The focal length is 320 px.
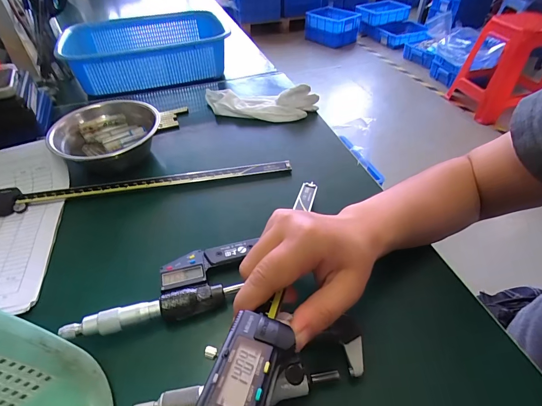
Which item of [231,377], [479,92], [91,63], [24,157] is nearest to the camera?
[231,377]

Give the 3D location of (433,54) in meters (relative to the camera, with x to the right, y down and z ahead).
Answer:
(1.059, -0.967, 2.129)

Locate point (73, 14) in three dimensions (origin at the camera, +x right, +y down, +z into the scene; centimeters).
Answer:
(-56.9, -54.5, 92.3)

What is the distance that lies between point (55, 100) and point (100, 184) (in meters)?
0.246

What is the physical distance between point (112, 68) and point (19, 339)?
43.6 cm

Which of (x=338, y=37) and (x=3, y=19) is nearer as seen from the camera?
(x=3, y=19)

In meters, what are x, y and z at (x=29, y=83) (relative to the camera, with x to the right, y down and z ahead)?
(-0.328, -0.163, 0.433)

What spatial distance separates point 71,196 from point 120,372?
0.210 meters

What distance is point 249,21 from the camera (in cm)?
230.3

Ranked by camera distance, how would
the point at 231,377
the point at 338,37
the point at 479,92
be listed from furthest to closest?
the point at 338,37 > the point at 479,92 > the point at 231,377

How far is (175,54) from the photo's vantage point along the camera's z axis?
1.663 ft

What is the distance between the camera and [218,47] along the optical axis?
0.535 meters

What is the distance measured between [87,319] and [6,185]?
0.777 ft

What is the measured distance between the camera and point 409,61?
7.510 feet

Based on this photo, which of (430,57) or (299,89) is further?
(430,57)

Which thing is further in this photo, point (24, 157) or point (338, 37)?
point (338, 37)

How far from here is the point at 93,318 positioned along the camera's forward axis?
247mm

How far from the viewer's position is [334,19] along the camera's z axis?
2563 mm

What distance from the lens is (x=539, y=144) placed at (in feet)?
0.817

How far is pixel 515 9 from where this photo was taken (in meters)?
1.820

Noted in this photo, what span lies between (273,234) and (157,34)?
0.585m

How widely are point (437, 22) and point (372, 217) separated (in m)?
2.598

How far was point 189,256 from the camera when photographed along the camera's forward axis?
0.951ft
